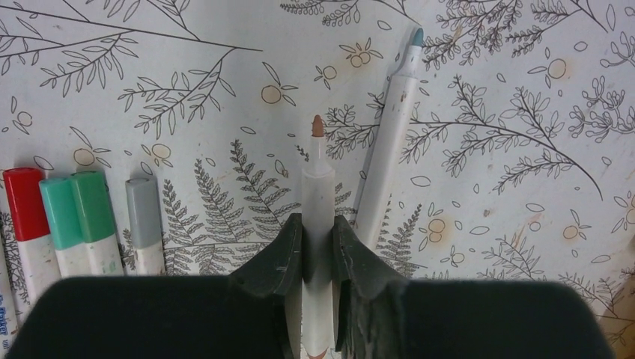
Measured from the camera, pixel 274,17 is 5.3 in away.
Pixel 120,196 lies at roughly 5.9 in from the camera.
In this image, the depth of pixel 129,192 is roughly 5.6 in.
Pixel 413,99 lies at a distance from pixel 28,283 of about 7.6 in.
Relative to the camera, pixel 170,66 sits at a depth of 5.4 in.
